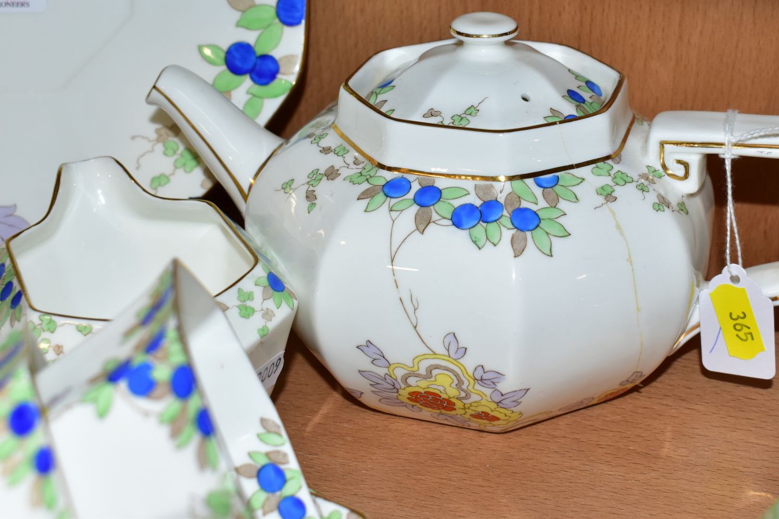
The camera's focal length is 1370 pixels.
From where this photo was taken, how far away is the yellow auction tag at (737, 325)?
496 millimetres
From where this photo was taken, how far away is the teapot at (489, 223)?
455 millimetres
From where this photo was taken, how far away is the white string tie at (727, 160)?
488 millimetres
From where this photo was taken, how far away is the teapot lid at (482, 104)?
480 millimetres
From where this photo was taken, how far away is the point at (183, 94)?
522 millimetres
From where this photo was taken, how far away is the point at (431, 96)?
485 millimetres
